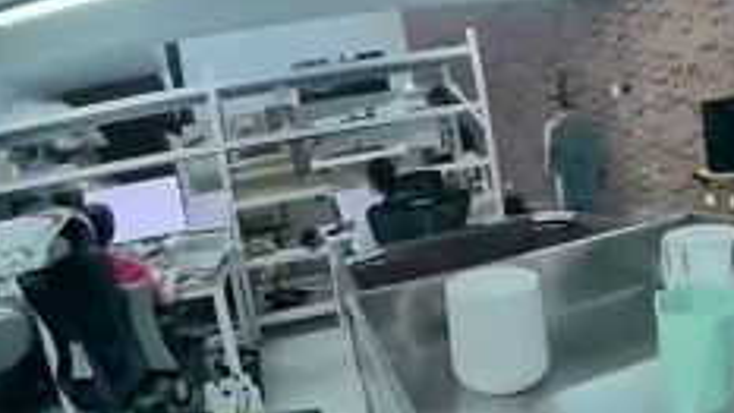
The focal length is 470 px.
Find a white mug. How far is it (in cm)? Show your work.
Location: (499, 326)
Edge pixels: (447, 336), (548, 325)
Size in the image = sqrt((548 - 447)^2 + (336 - 325)^2) = 102 px
Real size: about 8.6 cm
Depth = focal length * real size / size in the image = 470 * 8.6 / 102 = 39.6 cm
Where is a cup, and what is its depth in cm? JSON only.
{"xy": [700, 348], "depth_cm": 24.7}
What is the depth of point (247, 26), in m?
3.637
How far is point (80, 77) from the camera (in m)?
4.361
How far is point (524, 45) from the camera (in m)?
5.041
